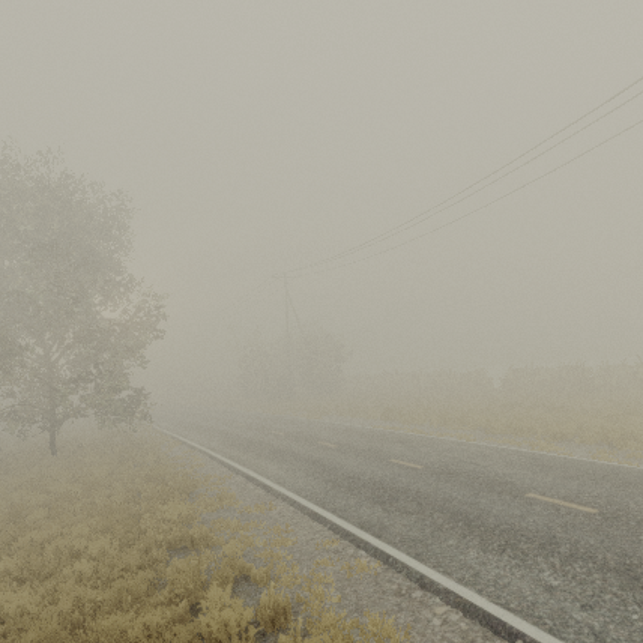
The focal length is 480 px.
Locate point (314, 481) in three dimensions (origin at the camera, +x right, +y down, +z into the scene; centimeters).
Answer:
(-22, 453, 1299)

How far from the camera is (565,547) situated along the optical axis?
7.34 m

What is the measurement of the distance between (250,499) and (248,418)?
60.1ft

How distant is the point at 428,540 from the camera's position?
823cm

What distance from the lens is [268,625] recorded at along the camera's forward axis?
6065 mm

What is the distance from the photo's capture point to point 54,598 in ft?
23.0

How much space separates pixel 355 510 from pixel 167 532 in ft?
13.6

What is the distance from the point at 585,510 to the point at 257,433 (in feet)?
54.4

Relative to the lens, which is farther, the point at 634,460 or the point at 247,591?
the point at 634,460

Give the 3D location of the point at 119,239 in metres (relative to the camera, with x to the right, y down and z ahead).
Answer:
(-10.42, -4.01, 24.52)

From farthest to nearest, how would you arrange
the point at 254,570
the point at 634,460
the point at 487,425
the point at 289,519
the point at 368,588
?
the point at 487,425, the point at 634,460, the point at 289,519, the point at 254,570, the point at 368,588

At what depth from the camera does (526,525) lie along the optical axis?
8.35 meters

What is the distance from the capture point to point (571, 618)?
5.57 meters

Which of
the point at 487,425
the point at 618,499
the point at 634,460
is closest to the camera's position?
the point at 618,499

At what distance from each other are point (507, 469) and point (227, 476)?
8439mm

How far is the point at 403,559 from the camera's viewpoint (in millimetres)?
7639

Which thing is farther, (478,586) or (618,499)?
(618,499)

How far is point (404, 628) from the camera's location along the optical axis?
5923mm

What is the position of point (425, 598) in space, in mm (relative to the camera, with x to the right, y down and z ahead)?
(1465, 3968, 6565)

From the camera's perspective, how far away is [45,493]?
48.7ft

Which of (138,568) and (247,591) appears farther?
(138,568)

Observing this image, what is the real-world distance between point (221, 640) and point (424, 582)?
312cm
